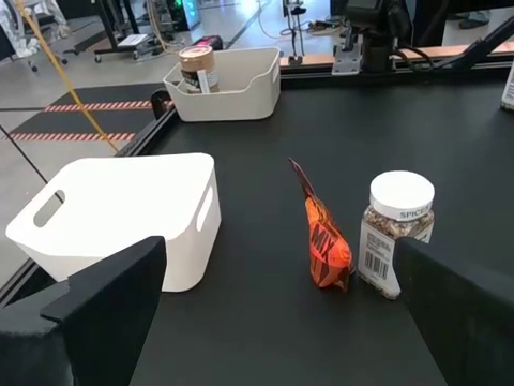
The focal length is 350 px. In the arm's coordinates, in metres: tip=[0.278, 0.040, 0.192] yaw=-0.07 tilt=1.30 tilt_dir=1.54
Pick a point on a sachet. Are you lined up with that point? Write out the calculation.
Sachet: at (326, 241)
Going straight down, the gripper lands: below the picture
Gap right in the picture: about 0.037 m
Gap up in the picture: about 0.144 m
Picture right, in the arm's axes = (cos(yaw), sin(yaw)) = (cos(-0.07), sin(-0.07)) = (0.998, -0.070)
Picture up, in the arm's axes = (-sin(yaw), cos(yaw)) = (0.070, 0.998)
Move = gap right * picture right + gap up * picture up = 0.037 * (0.998, -0.070) + 0.144 * (0.070, 0.998) = (0.047, 0.141) m
New position = tip + move = (0.278, 0.040) + (0.047, 0.141) = (0.325, 0.181) m
Distance to move = sqrt(0.047^2 + 0.141^2) = 0.149 m
Lined up (within 0.02 m)? 0.149 >= 0.02, so no
